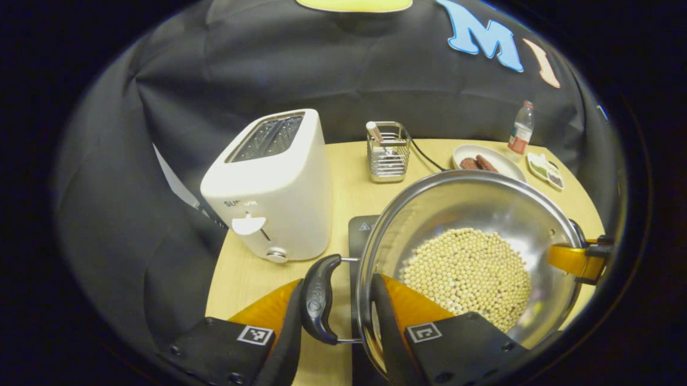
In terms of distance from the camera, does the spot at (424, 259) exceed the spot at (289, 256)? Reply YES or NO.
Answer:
NO
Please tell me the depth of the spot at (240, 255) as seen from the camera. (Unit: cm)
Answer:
26.1 cm
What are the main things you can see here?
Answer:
Toaster, metal pot, wire basket, bottle, dishes, table
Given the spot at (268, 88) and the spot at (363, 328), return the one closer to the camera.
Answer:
the spot at (363, 328)
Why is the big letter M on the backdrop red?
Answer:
The letter M is actually blue, not red.
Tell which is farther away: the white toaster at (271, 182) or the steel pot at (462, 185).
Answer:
the steel pot
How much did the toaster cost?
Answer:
Can't tell from the photo
